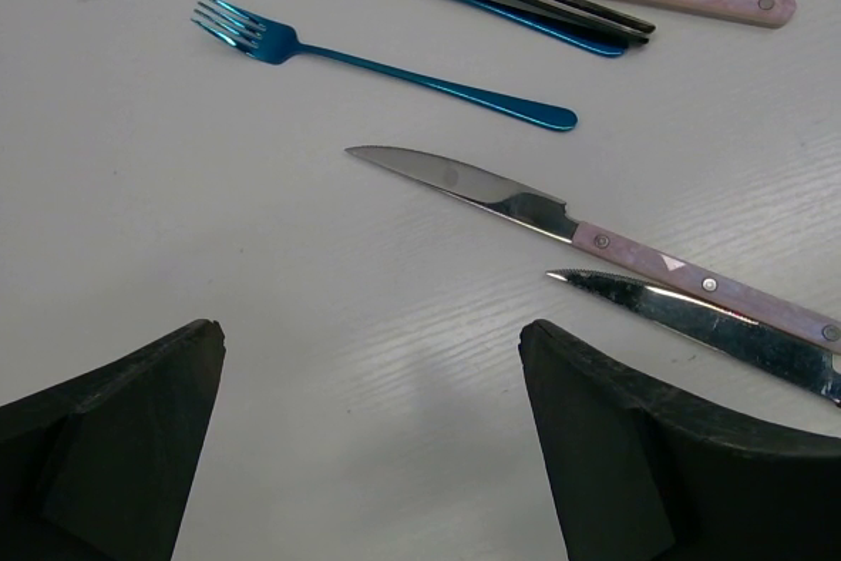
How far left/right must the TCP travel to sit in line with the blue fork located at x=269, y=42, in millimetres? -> About 60 mm to the left.
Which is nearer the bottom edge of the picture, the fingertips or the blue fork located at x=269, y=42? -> The fingertips are closer to the bottom edge than the blue fork located at x=269, y=42.
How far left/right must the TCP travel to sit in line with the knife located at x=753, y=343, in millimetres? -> About 153 mm to the right.
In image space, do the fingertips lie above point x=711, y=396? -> Yes.
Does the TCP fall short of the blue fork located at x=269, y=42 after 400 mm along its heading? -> no
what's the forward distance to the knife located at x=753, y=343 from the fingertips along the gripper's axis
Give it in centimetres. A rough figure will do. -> Looks like 3 cm.
